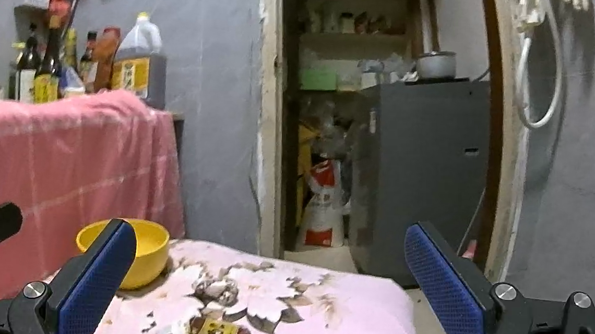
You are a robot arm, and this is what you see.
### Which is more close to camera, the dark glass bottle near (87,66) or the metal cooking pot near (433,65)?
dark glass bottle

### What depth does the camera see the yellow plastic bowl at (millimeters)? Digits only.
373

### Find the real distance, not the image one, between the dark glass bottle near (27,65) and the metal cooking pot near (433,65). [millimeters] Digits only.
1463

